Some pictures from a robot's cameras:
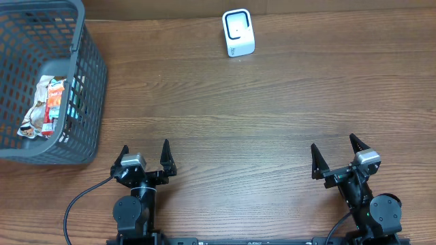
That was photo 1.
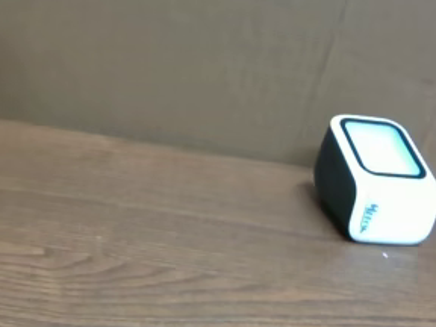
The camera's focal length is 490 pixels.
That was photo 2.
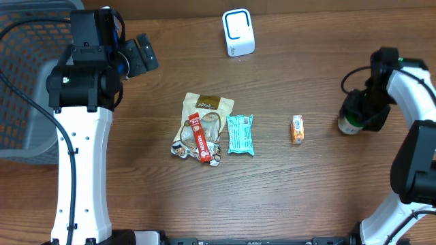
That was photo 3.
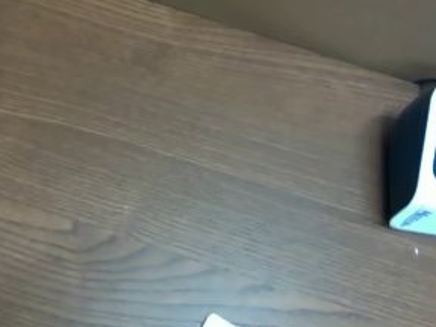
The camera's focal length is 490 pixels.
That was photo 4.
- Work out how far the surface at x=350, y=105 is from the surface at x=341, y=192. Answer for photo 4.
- Roughly 97mm.
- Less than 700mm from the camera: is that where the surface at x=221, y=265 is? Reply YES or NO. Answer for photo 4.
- YES.
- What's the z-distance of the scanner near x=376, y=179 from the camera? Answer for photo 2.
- It's roughly 498mm from the lens.
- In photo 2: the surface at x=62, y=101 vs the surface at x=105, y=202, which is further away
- The more distant is the surface at x=62, y=101.
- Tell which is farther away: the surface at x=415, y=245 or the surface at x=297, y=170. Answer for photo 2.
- I think the surface at x=297, y=170.
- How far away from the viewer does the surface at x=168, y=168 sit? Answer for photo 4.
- The camera is 460mm from the surface at x=168, y=168.
